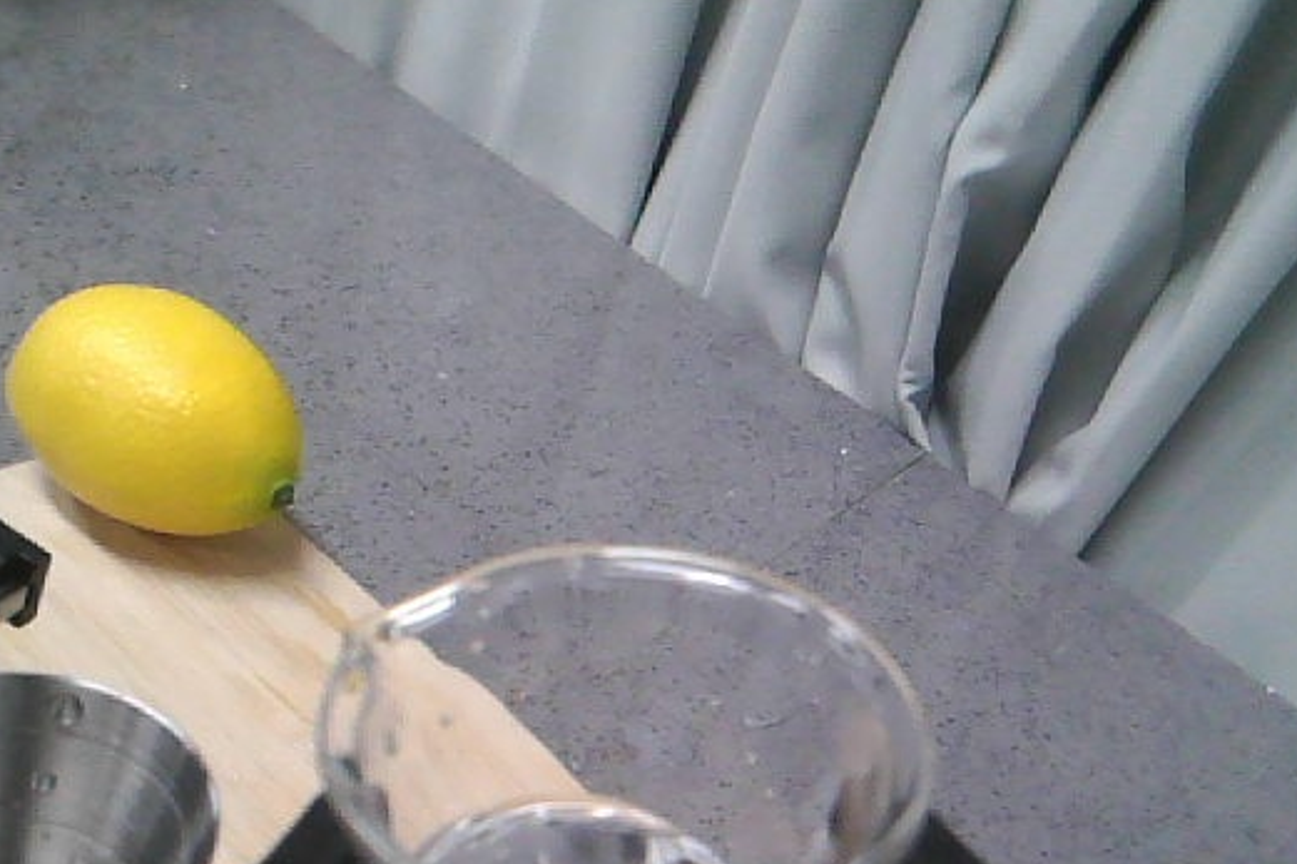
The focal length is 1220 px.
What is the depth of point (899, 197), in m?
0.56
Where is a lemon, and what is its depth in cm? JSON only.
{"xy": [150, 407], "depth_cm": 32.4}
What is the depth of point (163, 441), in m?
0.32
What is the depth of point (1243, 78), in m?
0.47
